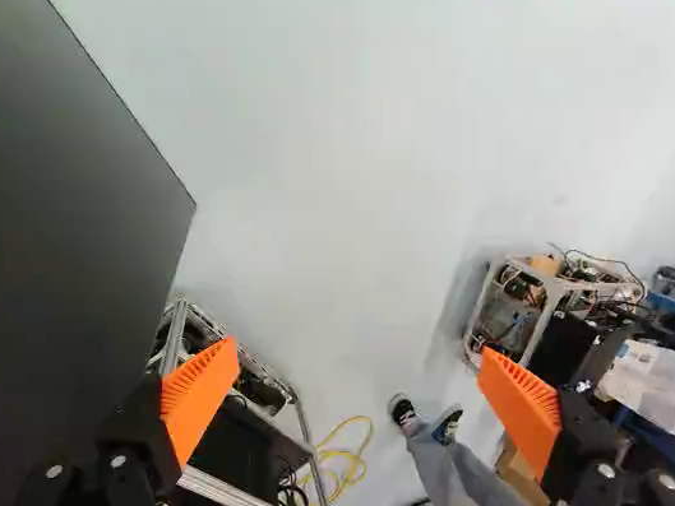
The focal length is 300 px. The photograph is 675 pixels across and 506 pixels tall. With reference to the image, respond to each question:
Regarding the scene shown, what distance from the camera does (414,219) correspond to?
1092 mm

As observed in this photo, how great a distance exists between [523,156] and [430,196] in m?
0.416

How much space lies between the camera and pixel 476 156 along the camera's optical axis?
1079 mm

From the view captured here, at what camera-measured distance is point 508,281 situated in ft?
3.817

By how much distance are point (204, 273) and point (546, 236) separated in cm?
142.2

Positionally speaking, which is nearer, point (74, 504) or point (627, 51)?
point (74, 504)

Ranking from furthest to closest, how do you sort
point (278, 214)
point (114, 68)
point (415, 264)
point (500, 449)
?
point (500, 449) > point (415, 264) > point (278, 214) > point (114, 68)

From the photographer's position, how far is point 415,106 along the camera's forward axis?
3.106ft

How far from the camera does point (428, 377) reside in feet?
4.775

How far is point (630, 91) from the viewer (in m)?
1.193

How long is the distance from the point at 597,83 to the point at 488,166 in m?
0.537

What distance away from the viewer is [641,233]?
1611 mm

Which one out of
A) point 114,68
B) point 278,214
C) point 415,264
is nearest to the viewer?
point 114,68

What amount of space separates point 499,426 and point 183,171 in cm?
233.2

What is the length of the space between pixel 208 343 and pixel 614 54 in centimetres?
171.4

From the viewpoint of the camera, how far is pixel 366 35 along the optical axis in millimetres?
838

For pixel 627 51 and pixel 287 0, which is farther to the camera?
pixel 627 51

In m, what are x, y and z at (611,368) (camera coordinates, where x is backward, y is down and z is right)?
(-1.049, 0.442, 1.049)

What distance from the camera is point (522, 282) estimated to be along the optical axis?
1.116 m

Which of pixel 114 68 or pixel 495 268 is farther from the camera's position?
pixel 495 268

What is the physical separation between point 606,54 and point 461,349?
1.319m

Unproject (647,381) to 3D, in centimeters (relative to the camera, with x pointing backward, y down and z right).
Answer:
(-93.9, 44.8, 108.7)

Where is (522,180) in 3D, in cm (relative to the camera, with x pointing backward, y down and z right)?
(-118.7, -28.4, 72.6)
